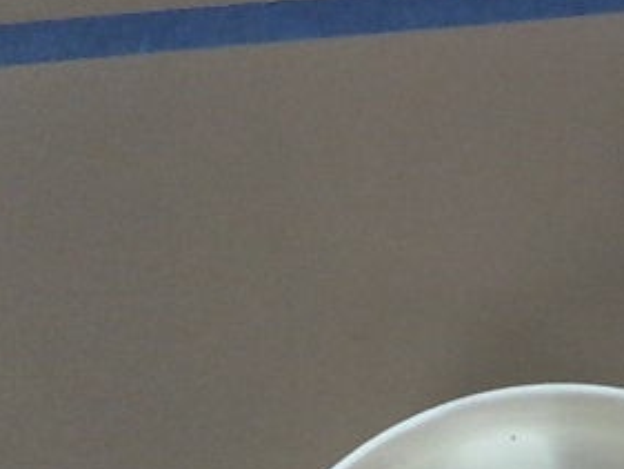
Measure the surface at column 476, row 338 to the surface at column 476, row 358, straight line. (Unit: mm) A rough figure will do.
approximately 4 mm
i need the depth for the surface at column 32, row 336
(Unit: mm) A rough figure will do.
approximately 243 mm
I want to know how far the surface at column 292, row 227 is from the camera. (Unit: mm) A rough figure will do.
approximately 234 mm
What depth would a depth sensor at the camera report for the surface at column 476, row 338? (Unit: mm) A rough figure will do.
approximately 225 mm
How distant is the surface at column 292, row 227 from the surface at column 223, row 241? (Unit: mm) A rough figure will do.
approximately 16 mm
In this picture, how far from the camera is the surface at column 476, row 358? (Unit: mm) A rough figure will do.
approximately 224 mm
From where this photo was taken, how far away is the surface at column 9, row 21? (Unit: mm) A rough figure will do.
approximately 252 mm
